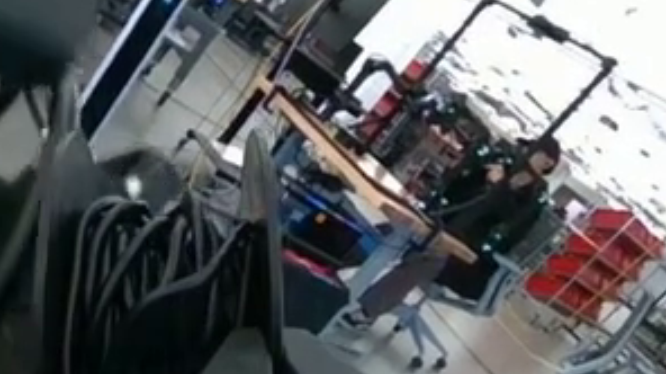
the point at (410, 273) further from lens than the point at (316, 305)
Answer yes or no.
Yes.
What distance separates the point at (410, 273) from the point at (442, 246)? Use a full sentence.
The distance from the point at (410, 273) to the point at (442, 246) is 0.2 m.
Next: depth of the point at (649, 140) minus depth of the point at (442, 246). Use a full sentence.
The difference in camera distance, the point at (649, 140) minus the point at (442, 246), is 1.5 m.
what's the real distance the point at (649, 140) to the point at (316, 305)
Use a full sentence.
The segment joining the point at (649, 140) and the point at (316, 305) has a length of 2.8 m.
